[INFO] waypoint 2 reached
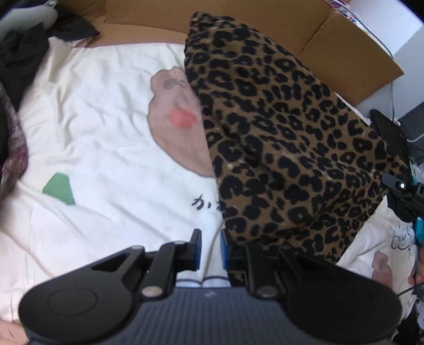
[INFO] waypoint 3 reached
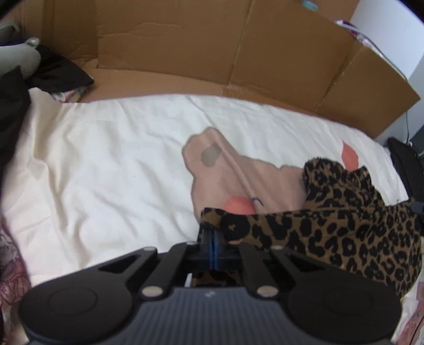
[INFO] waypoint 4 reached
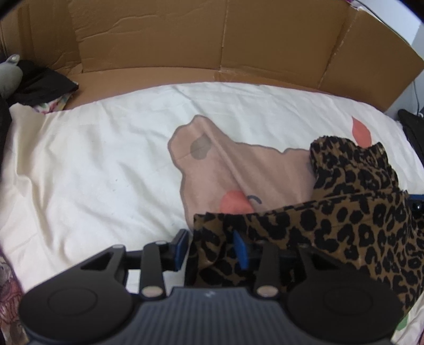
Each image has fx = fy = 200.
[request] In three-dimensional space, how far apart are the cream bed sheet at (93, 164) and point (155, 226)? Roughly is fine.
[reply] about 9 centimetres
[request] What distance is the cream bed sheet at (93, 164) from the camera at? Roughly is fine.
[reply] about 17 centimetres
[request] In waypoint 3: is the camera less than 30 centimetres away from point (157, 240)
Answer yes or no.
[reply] yes
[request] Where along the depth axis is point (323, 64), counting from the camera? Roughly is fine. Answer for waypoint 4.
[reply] about 29 centimetres
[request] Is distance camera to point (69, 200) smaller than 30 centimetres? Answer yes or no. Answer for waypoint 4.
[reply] yes
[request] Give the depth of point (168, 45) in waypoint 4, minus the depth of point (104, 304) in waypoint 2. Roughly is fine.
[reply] 24 centimetres
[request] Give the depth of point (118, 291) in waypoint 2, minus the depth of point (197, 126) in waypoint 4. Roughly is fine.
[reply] -15 centimetres
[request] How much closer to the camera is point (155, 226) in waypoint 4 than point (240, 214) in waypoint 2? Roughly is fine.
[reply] 5 centimetres
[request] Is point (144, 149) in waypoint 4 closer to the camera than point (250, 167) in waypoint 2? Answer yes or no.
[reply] yes
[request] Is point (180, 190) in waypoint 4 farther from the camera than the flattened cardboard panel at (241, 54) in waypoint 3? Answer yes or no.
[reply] no
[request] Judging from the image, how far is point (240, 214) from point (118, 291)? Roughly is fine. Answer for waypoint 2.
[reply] about 16 centimetres
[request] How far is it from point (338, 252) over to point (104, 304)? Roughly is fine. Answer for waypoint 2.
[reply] about 27 centimetres
